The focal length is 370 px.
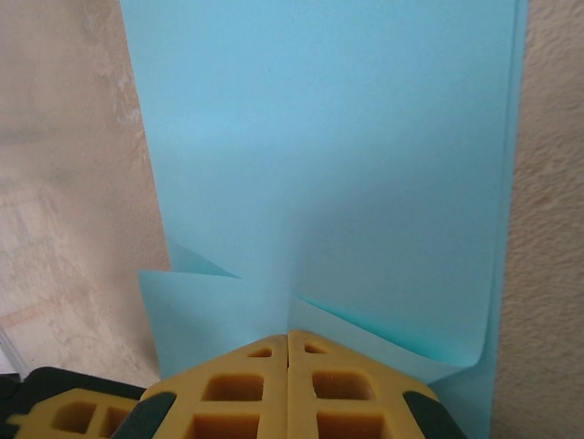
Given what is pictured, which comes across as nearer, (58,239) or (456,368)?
(456,368)

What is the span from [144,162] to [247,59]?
60 millimetres

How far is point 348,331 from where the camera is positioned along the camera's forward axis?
0.263 feet

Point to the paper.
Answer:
[328,164]

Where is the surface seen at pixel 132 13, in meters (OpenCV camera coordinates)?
(-0.046, -0.059, 0.103)

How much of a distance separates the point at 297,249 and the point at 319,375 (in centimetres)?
2.7

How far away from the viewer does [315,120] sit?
0.236 ft

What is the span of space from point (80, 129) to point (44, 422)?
10.7 cm

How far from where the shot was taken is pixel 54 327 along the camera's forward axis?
28.6 cm

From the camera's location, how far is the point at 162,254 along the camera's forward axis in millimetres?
130

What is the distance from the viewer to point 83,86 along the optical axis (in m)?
0.138

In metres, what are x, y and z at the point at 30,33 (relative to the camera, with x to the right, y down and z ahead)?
(-0.115, -0.082, 0.158)

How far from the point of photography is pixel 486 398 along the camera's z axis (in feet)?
0.209

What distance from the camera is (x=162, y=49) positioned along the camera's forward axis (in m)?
0.099

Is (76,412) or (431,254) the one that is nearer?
(431,254)

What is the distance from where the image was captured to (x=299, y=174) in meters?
0.078

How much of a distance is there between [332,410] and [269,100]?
0.061m

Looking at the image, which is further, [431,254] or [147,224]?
[147,224]
